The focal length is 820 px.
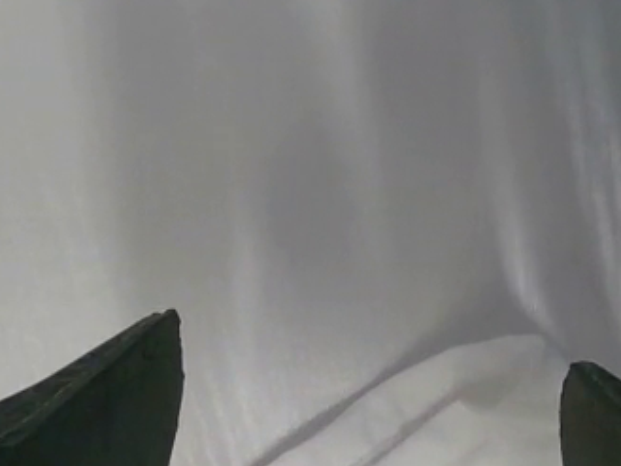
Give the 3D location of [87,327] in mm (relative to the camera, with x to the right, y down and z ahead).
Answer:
(-51, 22, 190)

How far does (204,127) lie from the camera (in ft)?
0.585

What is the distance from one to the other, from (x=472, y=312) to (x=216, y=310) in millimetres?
58

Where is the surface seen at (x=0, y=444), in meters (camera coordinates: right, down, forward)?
(-0.034, 0.024, 0.092)

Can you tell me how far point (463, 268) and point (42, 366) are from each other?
10.0cm

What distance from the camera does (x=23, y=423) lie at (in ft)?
0.328

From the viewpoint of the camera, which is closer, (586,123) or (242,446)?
(586,123)

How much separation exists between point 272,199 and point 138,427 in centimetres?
6.8

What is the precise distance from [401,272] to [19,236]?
0.279ft

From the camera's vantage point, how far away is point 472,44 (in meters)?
0.170

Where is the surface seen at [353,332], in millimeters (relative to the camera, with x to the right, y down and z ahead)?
(10, 23, 185)

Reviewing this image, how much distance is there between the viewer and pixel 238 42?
0.174 m

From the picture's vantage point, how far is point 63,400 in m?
0.108

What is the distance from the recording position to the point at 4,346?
0.193m

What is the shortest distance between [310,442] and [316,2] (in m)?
0.099

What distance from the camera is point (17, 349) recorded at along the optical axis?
0.633 ft

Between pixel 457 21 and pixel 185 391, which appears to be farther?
pixel 185 391

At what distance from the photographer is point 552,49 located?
0.169 metres

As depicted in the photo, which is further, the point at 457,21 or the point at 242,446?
the point at 242,446

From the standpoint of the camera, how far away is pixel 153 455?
0.134 m

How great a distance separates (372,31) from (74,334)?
95mm
